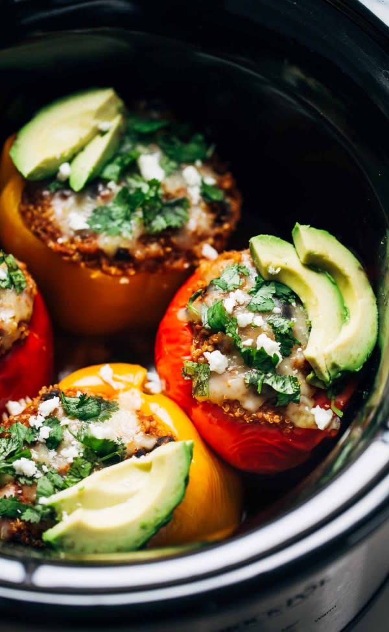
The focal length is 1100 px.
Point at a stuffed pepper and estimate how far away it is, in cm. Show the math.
Position in the image: (268, 347)
Endpoints: (218, 452), (327, 232)
Apparent span = √((327 - 218)² + (452 - 232)²) = 246 px
Actual span ≈ 9.6 cm
Distance from the camera = focal length · actual span / apparent span = 1100 · 9.6 / 246 = 42.9 cm
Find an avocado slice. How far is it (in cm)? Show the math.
Position in the image: (351, 293)
Endpoints: (321, 230), (363, 363)
Apparent span = √((363 - 321)² + (363 - 230)²) = 139 px
Actual span ≈ 5.4 cm
Distance from the camera = focal length · actual span / apparent span = 1100 · 5.4 / 139 = 42.7 cm
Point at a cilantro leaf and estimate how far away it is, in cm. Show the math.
Position in the image: (88, 408)
Endpoints: (62, 404), (117, 409)
Apparent span = √((117 - 62)² + (409 - 404)²) = 55 px
Actual span ≈ 2.1 cm
Distance from the camera = focal length · actual span / apparent span = 1100 · 2.1 / 55 = 42.0 cm
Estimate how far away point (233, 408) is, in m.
0.425
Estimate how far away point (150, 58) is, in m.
0.482
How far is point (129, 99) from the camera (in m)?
0.507
